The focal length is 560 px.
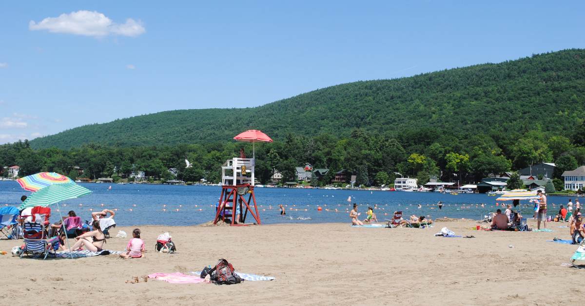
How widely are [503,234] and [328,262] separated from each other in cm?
1003

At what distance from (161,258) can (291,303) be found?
5.48 m

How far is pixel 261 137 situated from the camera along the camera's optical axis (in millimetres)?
25000

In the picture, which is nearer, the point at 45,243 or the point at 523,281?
the point at 523,281

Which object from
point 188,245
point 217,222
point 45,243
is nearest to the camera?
point 45,243

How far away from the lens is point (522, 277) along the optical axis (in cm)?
1104

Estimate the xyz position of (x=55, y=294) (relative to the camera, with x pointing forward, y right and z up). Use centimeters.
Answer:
(891, -376, -224)

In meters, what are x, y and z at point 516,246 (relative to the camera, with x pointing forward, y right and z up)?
(16.08, 6.40, -2.69)

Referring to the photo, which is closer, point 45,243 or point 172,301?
point 172,301

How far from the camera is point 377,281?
34.2ft

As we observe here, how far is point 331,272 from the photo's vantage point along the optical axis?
11367mm

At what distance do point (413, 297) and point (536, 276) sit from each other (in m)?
3.57

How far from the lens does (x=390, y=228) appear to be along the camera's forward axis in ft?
73.5

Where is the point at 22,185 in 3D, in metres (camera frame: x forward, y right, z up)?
(14.03, -6.76, -0.81)

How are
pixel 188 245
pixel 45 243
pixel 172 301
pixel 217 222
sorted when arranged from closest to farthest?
pixel 172 301, pixel 45 243, pixel 188 245, pixel 217 222

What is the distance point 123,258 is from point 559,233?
16.2 metres

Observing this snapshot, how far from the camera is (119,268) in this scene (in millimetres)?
11406

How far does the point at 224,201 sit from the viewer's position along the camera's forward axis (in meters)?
24.6

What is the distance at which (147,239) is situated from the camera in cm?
1712

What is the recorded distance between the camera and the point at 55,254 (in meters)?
12.6

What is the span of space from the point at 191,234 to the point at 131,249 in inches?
245

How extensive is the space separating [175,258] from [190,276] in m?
2.69

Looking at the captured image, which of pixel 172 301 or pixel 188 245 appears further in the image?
pixel 188 245
